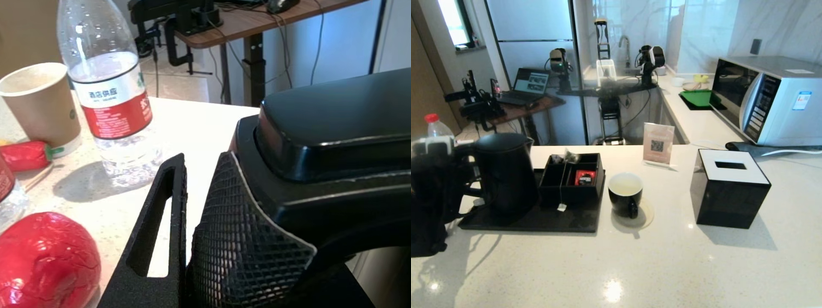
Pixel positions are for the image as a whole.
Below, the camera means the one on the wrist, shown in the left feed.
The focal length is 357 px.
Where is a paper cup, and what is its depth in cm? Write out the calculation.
Pixel: (42, 108)
Opposite edges: (27, 67), (53, 158)
Span in pixels = √((53 - 27)² + (158 - 67)²) = 95 px
Actual span ≈ 11.5 cm
Distance = focal length · actual span / span in pixels = 357 · 11.5 / 95 = 43.2 cm
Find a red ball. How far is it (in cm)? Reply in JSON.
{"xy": [39, 268], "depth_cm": 22.5}
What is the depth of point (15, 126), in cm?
52.2
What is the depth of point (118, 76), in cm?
30.3
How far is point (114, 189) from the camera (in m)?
0.380
